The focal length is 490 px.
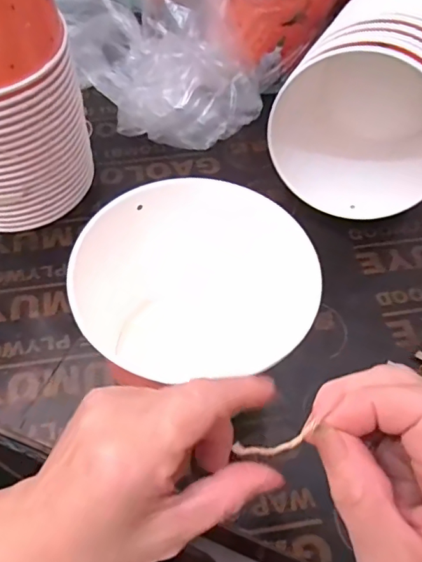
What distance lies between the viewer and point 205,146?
573 millimetres

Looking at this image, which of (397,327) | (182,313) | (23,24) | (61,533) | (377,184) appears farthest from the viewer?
(377,184)

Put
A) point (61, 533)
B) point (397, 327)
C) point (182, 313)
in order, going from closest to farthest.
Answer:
1. point (61, 533)
2. point (182, 313)
3. point (397, 327)

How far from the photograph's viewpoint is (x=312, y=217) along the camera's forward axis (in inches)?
21.23

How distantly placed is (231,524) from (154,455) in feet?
0.69

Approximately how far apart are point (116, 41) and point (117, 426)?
593mm

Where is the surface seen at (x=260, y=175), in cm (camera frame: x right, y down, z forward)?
(5.5, -12.0, 57.1)

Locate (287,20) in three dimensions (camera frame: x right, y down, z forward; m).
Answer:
(0.086, -0.299, 0.584)

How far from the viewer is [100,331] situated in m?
0.30

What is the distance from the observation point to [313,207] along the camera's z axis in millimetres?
535

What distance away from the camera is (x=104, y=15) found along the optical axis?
636 mm

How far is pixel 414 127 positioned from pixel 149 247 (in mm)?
373

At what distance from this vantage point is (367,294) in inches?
19.10

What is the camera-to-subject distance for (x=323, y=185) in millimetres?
541

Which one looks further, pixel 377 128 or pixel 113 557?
pixel 377 128

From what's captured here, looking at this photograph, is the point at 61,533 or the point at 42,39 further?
the point at 42,39

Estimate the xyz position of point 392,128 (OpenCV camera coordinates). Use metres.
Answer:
(0.200, -0.168, 0.565)

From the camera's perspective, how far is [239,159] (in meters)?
0.59

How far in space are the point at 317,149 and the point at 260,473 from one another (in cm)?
42.8

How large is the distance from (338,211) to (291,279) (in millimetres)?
230

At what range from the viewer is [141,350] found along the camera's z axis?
0.975ft

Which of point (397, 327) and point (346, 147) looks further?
point (346, 147)

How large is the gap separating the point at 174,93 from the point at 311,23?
194 mm
